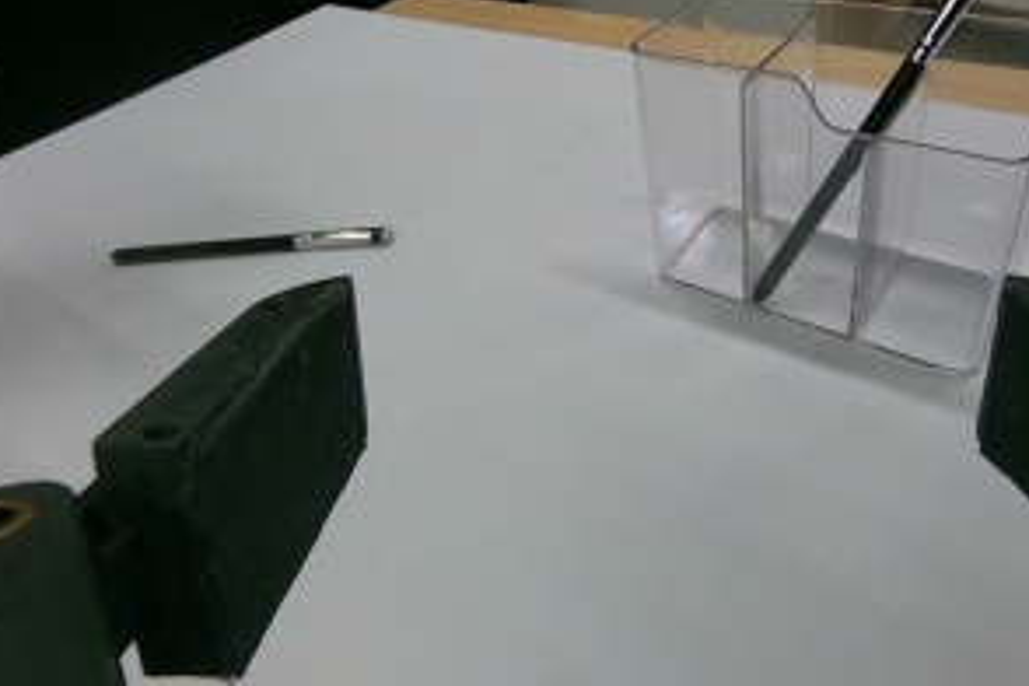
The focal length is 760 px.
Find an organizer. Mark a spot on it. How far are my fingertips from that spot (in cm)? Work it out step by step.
Where the fingertips would meet: pixel (663, 309), depth ≈ 11.2 cm
Organizer: pixel (722, 96), depth ≈ 24.5 cm
Forward = object depth - fingertip depth = 24.5 - 11.2 = 13.3 cm
Right of the fingertips ≈ 2.9 cm
Down from the fingertips ≈ -6.1 cm
Total distance = sqrt(forward^2 + right^2 + down^2) = sqrt(13.3^2 + 2.9^2 + (-6.1)^2) = 14.9 cm
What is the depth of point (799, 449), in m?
0.242
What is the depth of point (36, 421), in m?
0.298
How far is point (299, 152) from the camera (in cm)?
45.4
